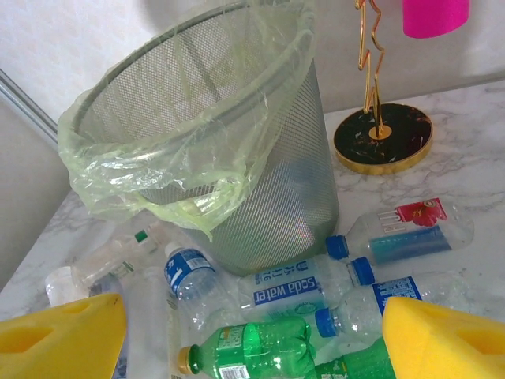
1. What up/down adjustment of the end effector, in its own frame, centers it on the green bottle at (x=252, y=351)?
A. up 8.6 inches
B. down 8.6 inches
B. down 8.6 inches
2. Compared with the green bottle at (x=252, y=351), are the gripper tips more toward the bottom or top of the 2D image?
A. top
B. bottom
A. top
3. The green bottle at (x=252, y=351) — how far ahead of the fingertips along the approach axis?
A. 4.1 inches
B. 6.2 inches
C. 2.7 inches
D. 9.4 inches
B. 6.2 inches
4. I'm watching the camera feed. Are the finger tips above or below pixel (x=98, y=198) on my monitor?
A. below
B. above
A. below
